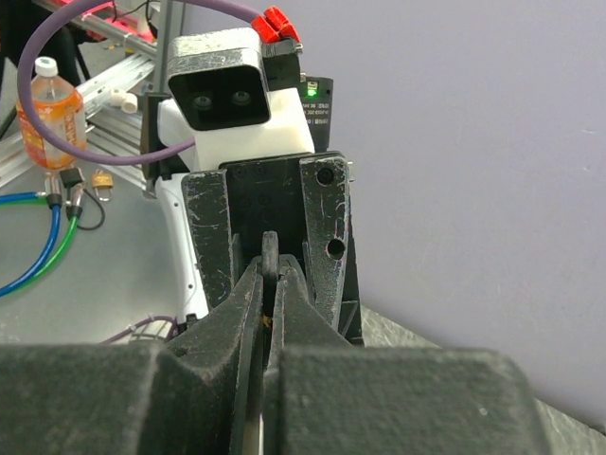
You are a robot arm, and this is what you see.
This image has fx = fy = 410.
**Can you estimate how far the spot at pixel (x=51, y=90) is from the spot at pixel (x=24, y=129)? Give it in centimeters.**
9.1 centimeters

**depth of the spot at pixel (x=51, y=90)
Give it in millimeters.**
674 millimeters

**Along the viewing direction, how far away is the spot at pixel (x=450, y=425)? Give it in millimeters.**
30 millimeters

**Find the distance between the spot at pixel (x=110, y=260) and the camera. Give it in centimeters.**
68.3 centimeters

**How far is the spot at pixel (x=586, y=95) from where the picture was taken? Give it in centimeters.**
49.5 centimeters

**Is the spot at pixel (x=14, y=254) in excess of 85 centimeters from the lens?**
no

